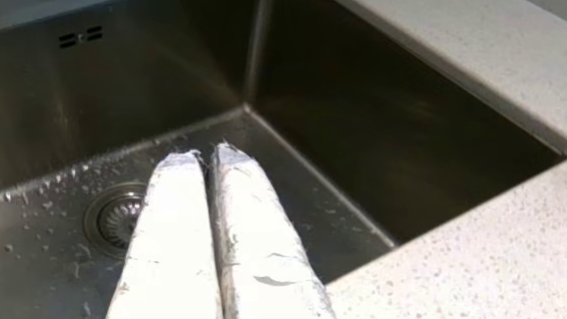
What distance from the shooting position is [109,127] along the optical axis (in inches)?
29.67

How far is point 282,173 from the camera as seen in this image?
81.5 cm

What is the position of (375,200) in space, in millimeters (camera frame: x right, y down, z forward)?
(99, 48, 764)

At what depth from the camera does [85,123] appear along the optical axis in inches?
28.59

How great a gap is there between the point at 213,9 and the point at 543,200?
0.413 m

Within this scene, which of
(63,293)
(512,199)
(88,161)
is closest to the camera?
(512,199)

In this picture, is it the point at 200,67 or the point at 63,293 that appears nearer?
the point at 63,293

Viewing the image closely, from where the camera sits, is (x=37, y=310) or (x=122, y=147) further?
(x=122, y=147)

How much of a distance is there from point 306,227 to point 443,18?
0.261 meters

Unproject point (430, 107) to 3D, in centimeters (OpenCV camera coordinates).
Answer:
(13.7, -4.9, 67.3)

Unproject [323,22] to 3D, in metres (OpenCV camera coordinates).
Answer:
(0.040, -0.149, 0.747)

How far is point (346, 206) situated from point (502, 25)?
0.247 meters

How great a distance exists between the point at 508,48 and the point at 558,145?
5.14 inches

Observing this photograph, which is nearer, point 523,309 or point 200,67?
point 523,309

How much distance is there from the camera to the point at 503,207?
0.504 metres

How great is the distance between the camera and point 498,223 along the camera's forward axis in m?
0.489

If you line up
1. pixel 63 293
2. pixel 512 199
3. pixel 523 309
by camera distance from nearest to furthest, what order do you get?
pixel 523 309 → pixel 512 199 → pixel 63 293

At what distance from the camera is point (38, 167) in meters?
0.714

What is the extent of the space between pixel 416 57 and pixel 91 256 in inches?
15.11

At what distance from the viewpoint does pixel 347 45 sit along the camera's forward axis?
28.74 inches

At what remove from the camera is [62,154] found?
2.385ft

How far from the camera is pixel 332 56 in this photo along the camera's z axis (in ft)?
2.467

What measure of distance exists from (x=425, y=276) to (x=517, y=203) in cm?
11.3
